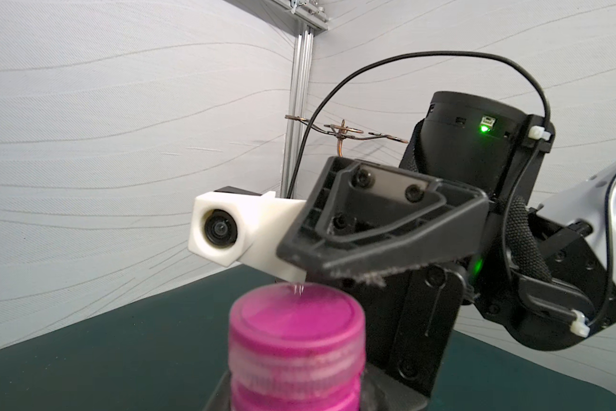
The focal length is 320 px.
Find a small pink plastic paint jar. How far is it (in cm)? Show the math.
Pixel: (297, 325)
Endpoints: (231, 394), (359, 394)
Span in the image = 359 - 231 = 128 px
Physical span ~ 3.1 cm
Distance from the camera = focal length * physical span / span in the image = 320 * 3.1 / 128 = 7.8 cm
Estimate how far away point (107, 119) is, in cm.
48.7
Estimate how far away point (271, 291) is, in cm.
9.1
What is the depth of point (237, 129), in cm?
70.0
